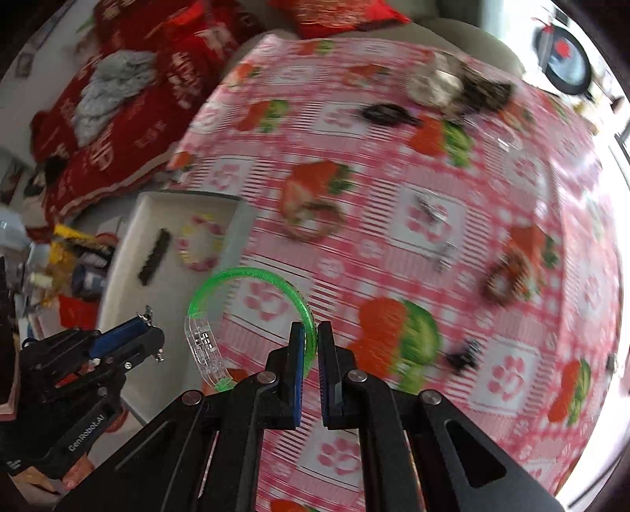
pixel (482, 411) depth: 15.4 cm
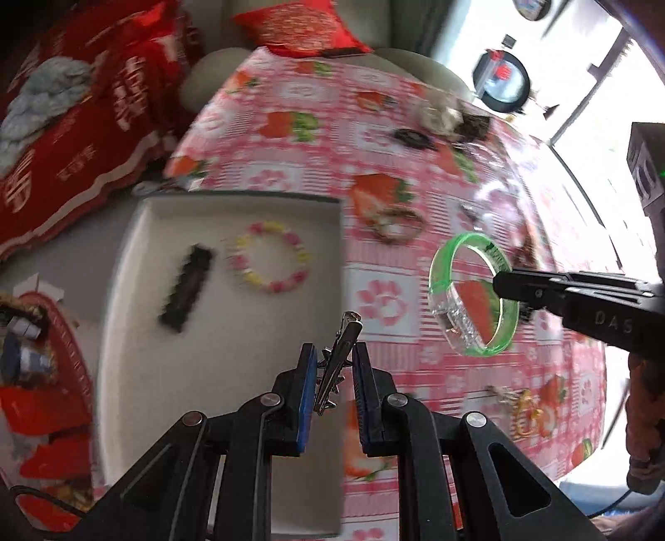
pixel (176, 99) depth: 55.1 cm
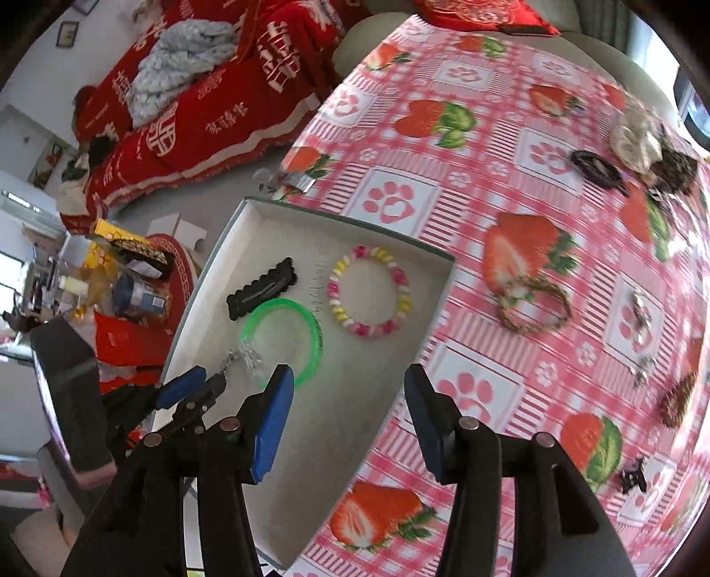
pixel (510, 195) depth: 19.5 cm
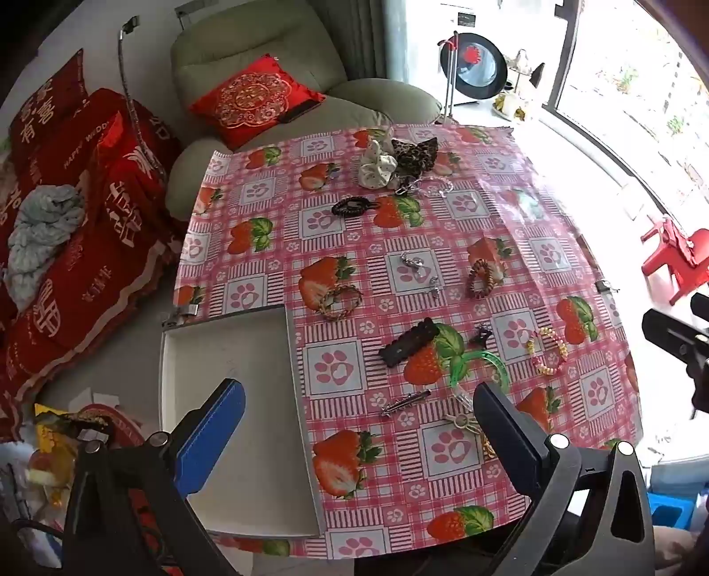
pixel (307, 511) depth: 25.6 cm
